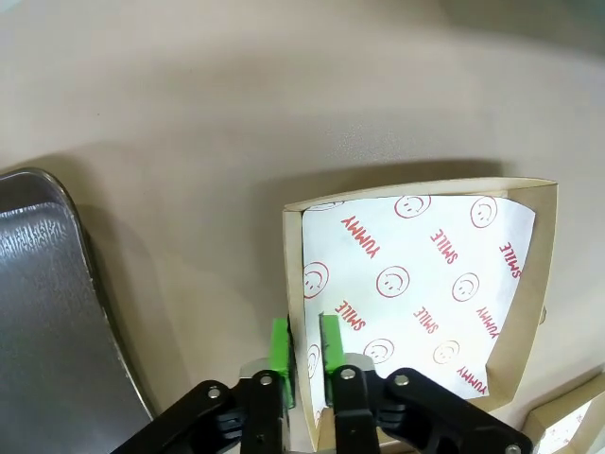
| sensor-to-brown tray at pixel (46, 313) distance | 16.0 cm |
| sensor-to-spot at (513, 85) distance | 14.5 cm |
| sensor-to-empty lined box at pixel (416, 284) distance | 17.2 cm |
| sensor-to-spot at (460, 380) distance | 19.5 cm |
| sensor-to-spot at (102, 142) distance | 14.1 cm |
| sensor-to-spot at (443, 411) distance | 7.9 cm |
